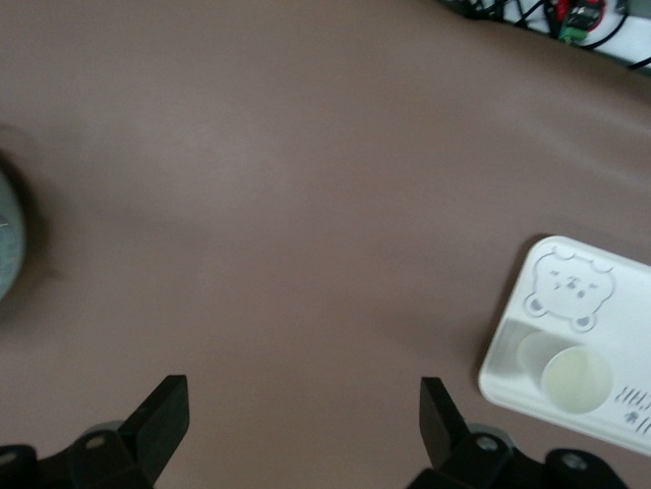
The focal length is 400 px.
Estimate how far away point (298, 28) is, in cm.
46.2
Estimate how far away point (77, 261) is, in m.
0.500
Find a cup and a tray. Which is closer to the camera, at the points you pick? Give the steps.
Cup: at (575, 378), depth ≈ 40.6 cm
Tray: at (610, 280), depth ≈ 48.0 cm
Comparison: 40.6 < 48.0
Closer to the camera: cup
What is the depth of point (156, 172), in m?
0.485
